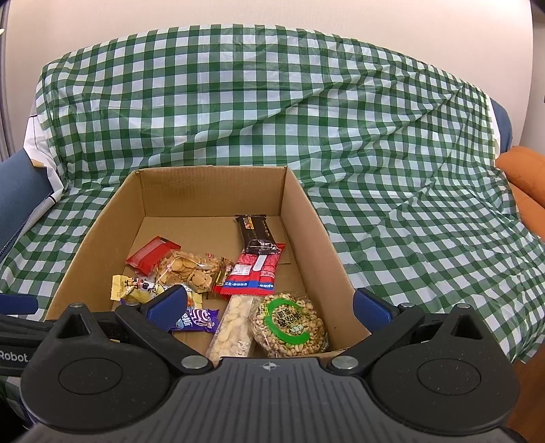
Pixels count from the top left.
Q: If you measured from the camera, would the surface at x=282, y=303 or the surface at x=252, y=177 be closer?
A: surface at x=282, y=303
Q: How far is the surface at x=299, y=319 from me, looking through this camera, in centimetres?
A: 25.9
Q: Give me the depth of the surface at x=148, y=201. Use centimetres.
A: 44.3
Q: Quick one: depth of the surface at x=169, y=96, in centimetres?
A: 57.3
